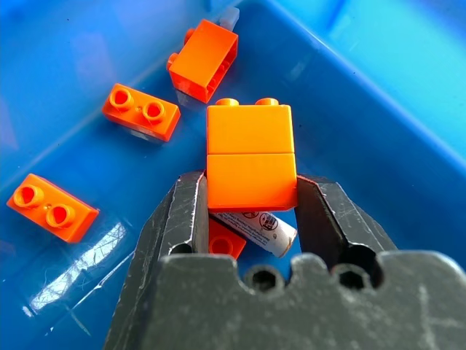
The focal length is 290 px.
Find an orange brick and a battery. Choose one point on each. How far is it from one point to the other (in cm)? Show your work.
Orange brick: pixel (38, 200), depth ≈ 11.1 cm
Battery: pixel (259, 226), depth ≈ 11.6 cm
Offset in the image plane ≈ 8.8 cm
Depth offset = 11.6 - 11.1 = 0.5 cm
Total distance = √(offset in the image plane² + depth offset²) = √(8.8² + 0.5²) = 8.8 cm
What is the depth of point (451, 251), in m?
0.13
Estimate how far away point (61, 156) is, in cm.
13.0
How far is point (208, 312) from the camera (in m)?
0.04
